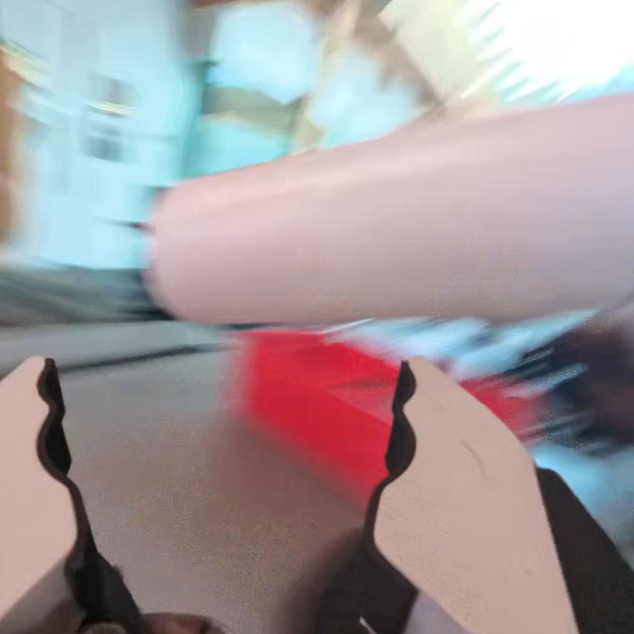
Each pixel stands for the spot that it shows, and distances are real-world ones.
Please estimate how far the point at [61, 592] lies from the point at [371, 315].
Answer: 145mm
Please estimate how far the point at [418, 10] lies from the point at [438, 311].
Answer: 5565mm
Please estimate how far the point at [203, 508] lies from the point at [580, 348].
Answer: 325mm
